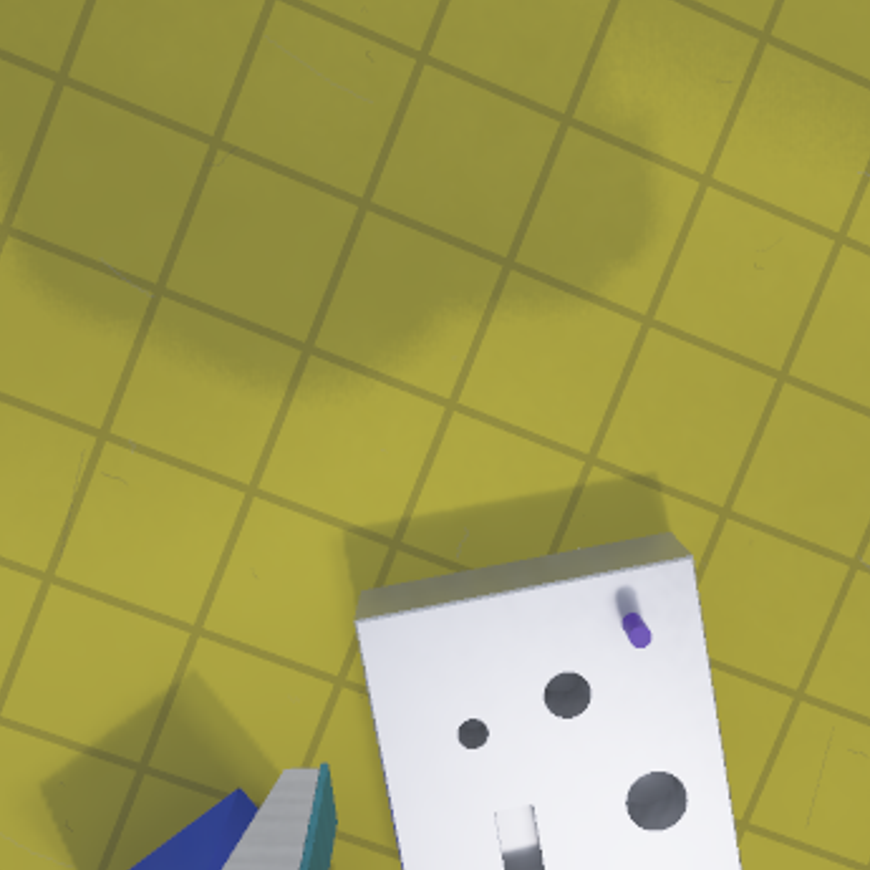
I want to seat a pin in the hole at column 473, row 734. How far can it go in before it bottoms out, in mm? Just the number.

9

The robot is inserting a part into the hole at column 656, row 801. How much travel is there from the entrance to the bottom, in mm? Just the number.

10

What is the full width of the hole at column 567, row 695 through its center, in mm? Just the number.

9

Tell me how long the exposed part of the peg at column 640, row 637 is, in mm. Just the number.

8

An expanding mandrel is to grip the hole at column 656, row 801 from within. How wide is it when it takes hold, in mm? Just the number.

12

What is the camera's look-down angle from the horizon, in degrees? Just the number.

82

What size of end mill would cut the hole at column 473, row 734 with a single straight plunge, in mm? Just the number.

6

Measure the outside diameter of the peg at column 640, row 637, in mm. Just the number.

4

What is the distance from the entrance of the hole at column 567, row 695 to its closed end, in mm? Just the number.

12

